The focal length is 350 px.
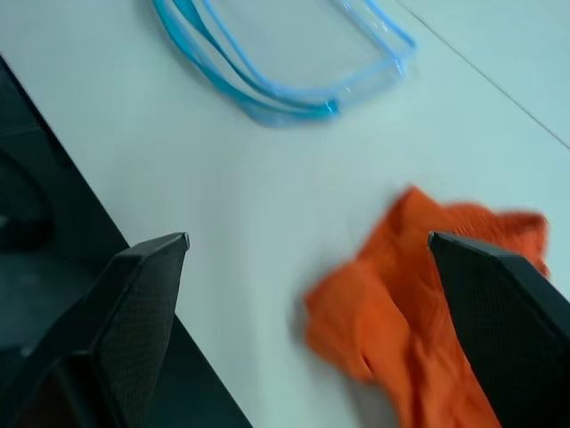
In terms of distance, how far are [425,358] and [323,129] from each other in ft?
0.575

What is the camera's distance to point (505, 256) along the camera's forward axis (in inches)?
2.91

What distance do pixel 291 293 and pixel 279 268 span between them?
17mm

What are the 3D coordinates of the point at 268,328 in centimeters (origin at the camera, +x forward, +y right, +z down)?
(19.9, -0.7, 6.5)

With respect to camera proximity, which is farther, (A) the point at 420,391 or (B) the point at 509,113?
(B) the point at 509,113

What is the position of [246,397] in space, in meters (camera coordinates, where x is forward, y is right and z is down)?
(0.183, -0.018, 0.096)

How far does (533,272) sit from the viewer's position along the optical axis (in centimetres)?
7.0

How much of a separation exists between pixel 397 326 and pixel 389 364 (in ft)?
0.066

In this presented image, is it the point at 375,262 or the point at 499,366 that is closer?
the point at 499,366

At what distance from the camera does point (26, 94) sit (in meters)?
0.249

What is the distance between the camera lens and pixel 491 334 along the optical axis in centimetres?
7.5

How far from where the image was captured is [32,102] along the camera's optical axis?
24.6 centimetres

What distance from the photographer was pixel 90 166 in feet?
0.756

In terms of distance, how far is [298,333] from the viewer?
0.653 feet

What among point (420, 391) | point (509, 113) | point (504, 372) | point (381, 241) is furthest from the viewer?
point (509, 113)

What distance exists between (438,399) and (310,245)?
107 mm

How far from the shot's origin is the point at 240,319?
7.87 inches
